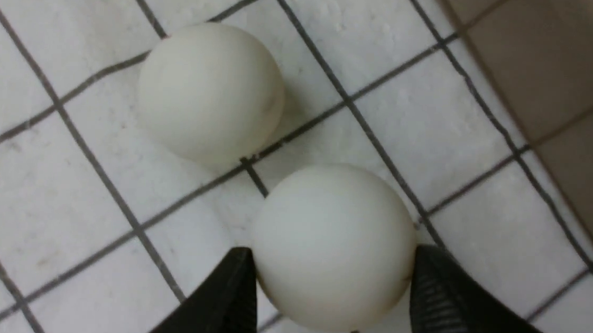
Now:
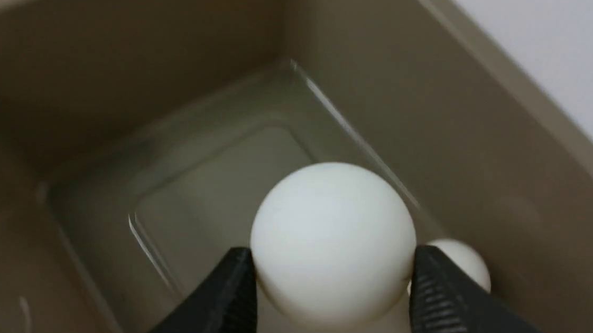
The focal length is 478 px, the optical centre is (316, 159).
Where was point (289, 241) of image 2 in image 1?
moved
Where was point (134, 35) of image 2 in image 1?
out of view
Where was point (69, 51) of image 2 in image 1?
out of view
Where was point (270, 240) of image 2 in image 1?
moved
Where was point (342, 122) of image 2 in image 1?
out of view
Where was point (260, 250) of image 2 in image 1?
moved
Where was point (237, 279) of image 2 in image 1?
on the gripper
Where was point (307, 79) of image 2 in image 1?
out of view
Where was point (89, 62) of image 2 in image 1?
out of view
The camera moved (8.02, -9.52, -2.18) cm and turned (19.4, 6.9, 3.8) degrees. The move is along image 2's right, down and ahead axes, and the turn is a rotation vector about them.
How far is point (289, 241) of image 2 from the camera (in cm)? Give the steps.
Match in image 1: it moved, so can't triangulate
Estimated depth ≈ 10.5 cm
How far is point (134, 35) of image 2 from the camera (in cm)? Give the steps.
Match in image 1: out of view, so can't triangulate
Estimated depth ≈ 20.6 cm
